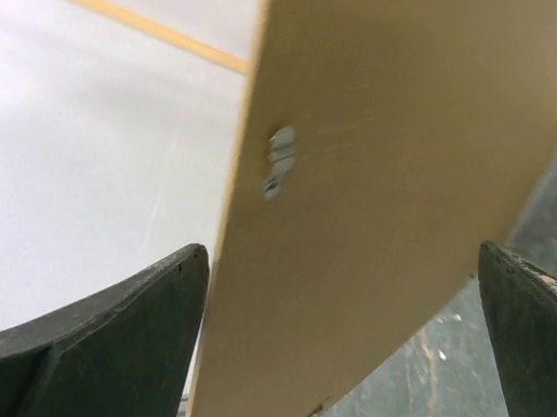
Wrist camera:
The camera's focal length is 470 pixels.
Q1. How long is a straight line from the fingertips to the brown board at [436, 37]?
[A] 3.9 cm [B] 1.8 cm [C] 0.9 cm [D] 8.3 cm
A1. D

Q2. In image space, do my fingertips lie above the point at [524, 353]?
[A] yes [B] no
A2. A

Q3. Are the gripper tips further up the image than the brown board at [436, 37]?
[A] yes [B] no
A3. B

